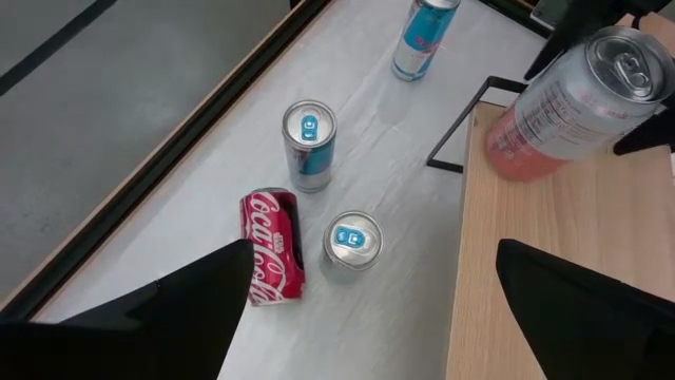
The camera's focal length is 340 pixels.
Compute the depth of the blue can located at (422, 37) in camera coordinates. roughly 0.424 m
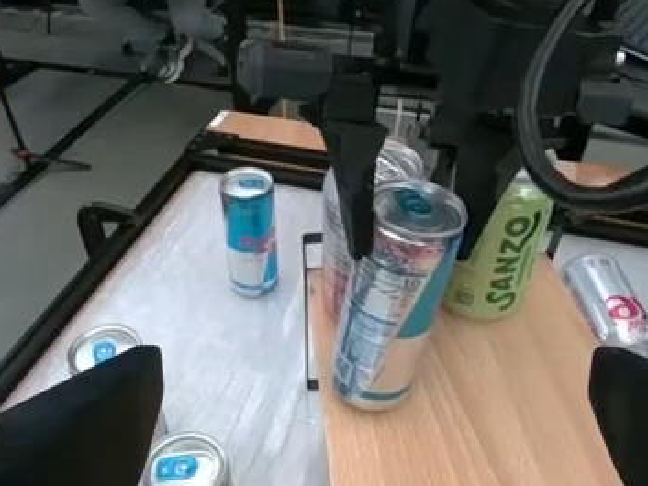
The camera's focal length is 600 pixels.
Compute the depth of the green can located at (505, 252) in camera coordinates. roughly 0.379 m
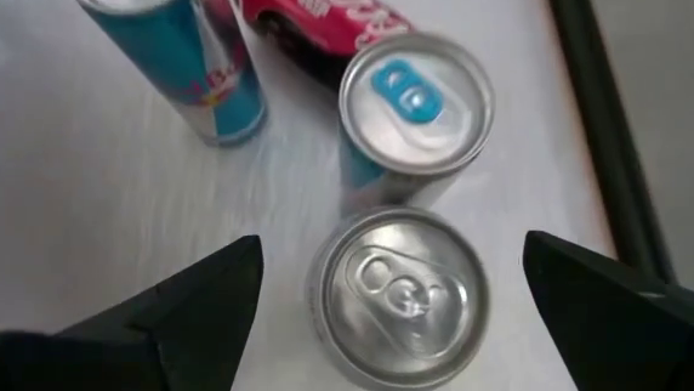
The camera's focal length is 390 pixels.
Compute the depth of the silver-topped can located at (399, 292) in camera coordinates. roughly 0.130 m
